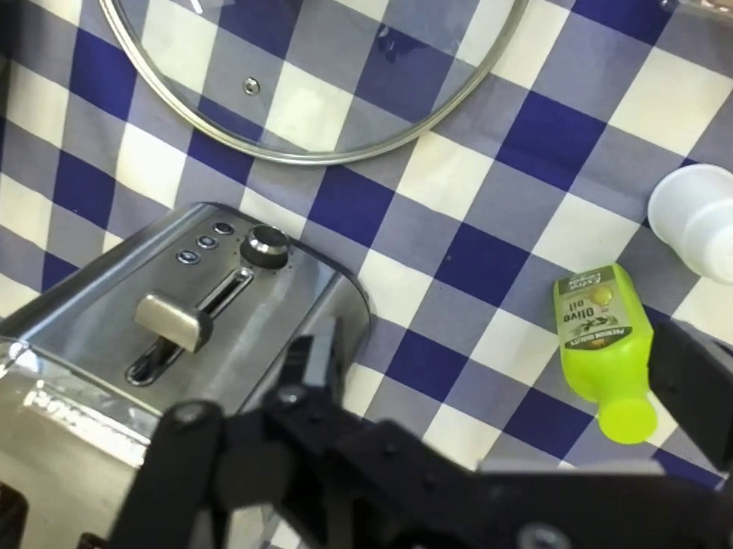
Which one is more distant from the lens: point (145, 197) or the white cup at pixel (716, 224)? point (145, 197)
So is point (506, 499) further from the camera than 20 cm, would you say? No.
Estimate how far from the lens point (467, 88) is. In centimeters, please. 29
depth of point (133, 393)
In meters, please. 0.22
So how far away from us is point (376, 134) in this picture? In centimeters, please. 32
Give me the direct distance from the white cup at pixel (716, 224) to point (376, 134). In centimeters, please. 18
